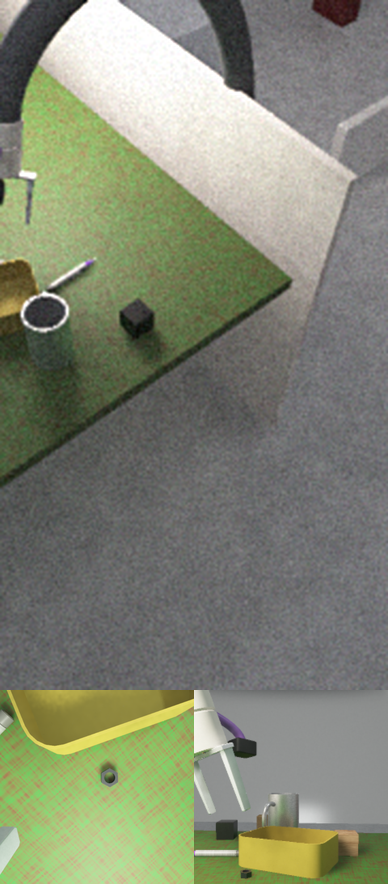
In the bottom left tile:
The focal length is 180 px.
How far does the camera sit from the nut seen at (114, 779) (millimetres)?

176 millimetres.

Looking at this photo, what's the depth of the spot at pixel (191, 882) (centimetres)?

Estimated at 20.0 centimetres.

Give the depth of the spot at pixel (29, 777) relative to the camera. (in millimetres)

180 millimetres, roughly.

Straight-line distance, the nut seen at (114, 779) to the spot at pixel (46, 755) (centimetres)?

7.0 centimetres or so.

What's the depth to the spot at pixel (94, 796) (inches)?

Somewhere near 7.3 inches.

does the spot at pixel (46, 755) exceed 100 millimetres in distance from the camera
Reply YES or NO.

YES

